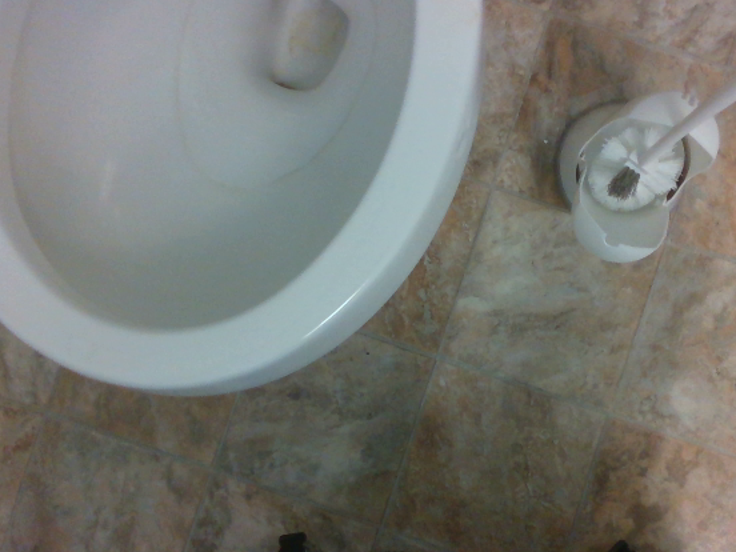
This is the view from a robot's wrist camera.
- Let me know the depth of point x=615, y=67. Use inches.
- 35 in.
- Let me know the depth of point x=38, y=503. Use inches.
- 36 in.
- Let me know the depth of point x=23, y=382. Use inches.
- 36 in.
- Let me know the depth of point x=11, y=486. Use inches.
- 36 in.
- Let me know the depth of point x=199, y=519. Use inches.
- 36 in.
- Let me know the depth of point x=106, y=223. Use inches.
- 25 in.
